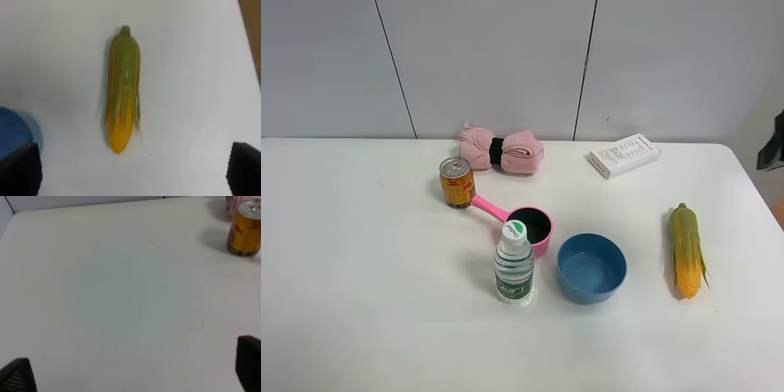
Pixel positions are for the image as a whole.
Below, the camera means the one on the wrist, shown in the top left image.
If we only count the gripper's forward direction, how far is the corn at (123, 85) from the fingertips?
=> Around 24.9 centimetres
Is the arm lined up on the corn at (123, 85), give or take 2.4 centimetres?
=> No
